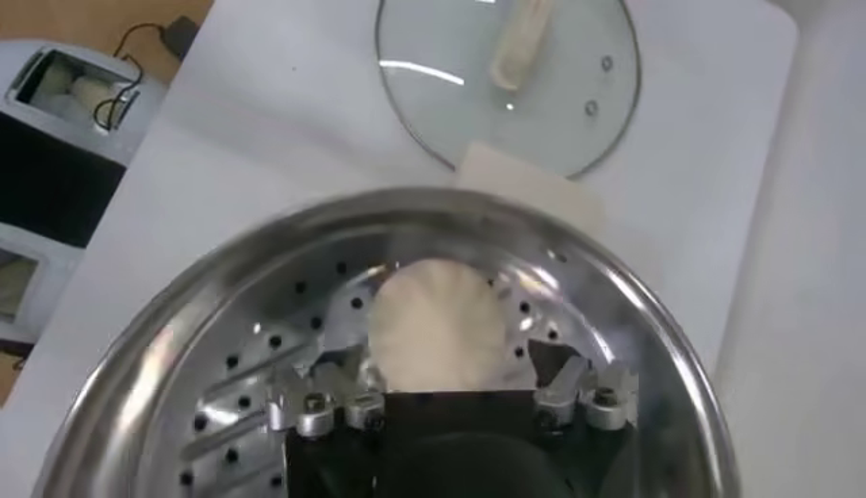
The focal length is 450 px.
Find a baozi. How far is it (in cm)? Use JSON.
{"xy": [432, 318], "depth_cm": 22.7}
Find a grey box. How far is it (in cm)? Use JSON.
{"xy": [61, 130], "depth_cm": 79.6}
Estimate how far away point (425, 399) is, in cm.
15.9
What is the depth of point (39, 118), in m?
0.815
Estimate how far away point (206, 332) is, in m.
0.227
